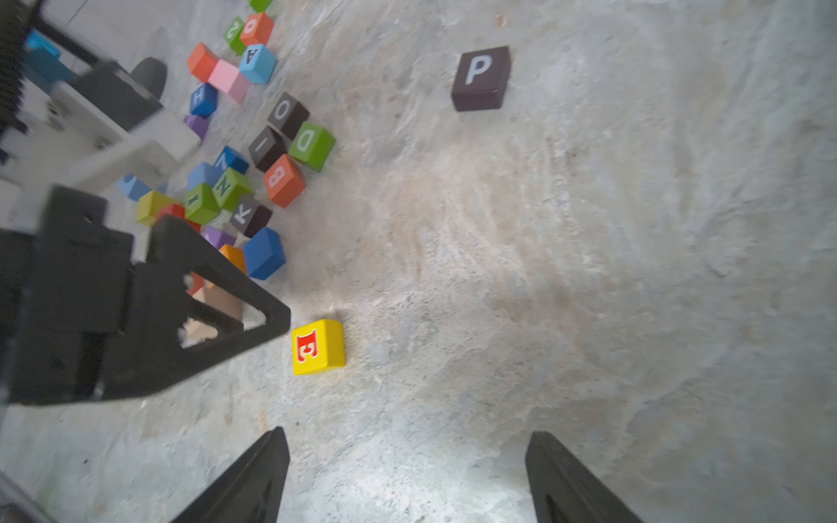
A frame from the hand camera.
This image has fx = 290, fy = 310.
Input: Is moving left what the long pink block at (228, 80) must do to come in line with the stationary gripper?
Output: No.
Input: What lateral direction should the gripper take to retreat from the plain yellow block at (155, 200)?
Output: right
